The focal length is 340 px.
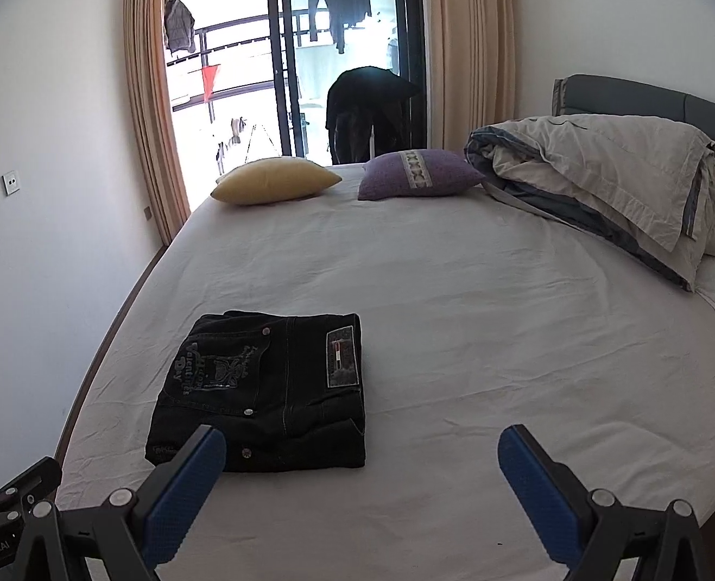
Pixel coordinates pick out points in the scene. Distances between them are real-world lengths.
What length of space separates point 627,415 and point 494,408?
218 millimetres

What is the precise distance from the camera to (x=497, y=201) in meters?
1.094

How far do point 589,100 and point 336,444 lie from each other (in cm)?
235.2

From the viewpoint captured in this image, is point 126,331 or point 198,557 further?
point 126,331

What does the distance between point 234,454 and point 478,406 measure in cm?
29.4

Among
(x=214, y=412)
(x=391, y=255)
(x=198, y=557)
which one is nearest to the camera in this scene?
(x=198, y=557)

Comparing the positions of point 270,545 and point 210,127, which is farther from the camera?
point 210,127

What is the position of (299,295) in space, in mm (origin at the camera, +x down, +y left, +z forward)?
(9, 106, 606)

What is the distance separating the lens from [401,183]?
1.072 metres

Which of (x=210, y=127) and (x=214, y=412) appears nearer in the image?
(x=214, y=412)

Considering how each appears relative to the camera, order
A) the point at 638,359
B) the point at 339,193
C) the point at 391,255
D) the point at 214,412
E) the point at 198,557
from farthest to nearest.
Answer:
the point at 339,193
the point at 391,255
the point at 638,359
the point at 214,412
the point at 198,557

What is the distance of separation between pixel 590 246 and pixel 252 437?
0.961m

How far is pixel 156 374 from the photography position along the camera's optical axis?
0.424 metres

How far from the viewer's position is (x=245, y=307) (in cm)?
57.3

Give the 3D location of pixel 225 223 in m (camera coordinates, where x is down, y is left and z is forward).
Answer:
(-0.212, 0.401, 0.952)

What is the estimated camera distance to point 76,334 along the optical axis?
1.179m

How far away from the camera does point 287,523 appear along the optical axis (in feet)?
0.862

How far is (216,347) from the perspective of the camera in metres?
0.404

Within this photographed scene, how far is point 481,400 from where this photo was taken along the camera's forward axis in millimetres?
387

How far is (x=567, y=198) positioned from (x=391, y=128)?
5.231ft

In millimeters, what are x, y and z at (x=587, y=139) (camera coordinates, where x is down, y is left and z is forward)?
(-495, -706, 777)

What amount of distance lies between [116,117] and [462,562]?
2502 millimetres

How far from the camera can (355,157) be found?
224.3cm
